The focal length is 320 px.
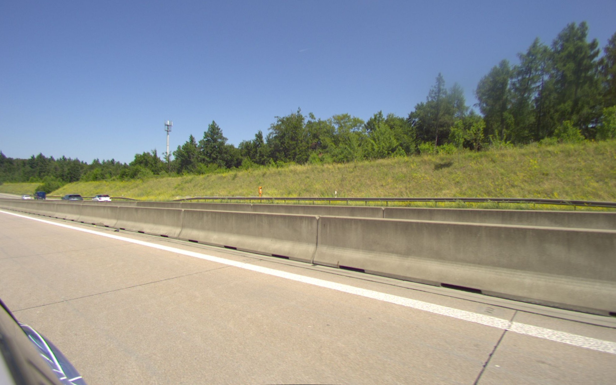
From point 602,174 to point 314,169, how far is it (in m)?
29.8

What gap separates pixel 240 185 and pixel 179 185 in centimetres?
2172

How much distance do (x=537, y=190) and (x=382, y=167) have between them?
16.0 metres

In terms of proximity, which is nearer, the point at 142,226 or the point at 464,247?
the point at 464,247

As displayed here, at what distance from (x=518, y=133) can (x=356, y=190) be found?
3253cm

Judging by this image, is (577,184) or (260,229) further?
(577,184)

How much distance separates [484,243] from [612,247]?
1409 millimetres

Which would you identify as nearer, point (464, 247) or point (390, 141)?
point (464, 247)

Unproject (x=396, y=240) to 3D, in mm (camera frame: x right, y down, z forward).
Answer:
(1690, 863, 5780)

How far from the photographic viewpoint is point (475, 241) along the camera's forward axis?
4.97 metres

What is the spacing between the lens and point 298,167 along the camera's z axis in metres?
49.1

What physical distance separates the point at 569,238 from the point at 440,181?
27.8 meters

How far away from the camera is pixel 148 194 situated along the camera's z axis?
70.1 meters

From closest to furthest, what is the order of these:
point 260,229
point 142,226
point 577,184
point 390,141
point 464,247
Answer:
point 464,247 < point 260,229 < point 142,226 < point 577,184 < point 390,141

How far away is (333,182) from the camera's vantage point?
3921cm

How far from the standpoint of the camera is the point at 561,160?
25830 mm

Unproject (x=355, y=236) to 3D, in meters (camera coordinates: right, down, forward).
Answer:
(1.05, 0.87, 6.37)

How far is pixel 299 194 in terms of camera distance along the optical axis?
39381mm

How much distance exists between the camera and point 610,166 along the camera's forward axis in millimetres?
23261

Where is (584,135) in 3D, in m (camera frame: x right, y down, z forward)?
(26.57, -5.14, 30.26)

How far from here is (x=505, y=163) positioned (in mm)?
28758

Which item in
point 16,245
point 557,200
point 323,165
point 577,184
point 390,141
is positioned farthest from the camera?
point 323,165

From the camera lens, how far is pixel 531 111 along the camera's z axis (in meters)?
52.4
